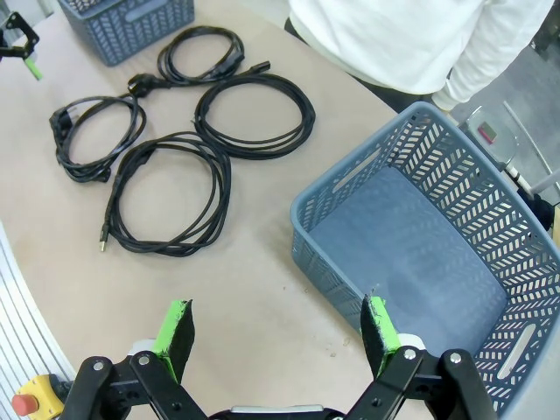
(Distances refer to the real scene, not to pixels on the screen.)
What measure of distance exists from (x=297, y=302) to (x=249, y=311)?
5.7cm

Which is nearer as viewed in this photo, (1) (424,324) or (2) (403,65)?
(1) (424,324)

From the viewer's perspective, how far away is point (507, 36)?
338 mm

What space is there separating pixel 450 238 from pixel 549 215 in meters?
1.532

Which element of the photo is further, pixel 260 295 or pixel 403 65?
pixel 403 65

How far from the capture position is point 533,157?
5.318 feet

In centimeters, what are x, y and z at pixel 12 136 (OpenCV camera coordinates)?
(-49.0, -15.0, 41.4)

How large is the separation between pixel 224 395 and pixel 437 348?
27.0cm

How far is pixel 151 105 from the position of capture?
44.5 centimetres

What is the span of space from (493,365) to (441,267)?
0.152m

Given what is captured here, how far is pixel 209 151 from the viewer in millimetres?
423

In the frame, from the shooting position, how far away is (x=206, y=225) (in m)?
0.367

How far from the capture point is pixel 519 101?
1795 mm

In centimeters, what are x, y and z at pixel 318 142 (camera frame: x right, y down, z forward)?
(5.5, -10.8, 44.0)

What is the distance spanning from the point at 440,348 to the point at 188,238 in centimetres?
35.2

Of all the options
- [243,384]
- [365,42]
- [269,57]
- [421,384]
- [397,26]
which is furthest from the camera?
[269,57]

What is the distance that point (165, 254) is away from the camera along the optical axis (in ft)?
1.194

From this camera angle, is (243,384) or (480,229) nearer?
(243,384)

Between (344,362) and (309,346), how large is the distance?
4.7 centimetres

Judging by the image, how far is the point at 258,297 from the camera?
36.1cm

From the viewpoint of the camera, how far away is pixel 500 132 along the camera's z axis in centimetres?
113.1

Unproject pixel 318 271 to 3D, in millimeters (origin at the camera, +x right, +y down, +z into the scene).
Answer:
(38, 53, 307)

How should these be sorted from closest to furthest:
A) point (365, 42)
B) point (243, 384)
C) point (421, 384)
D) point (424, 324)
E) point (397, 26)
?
point (421, 384)
point (243, 384)
point (424, 324)
point (397, 26)
point (365, 42)
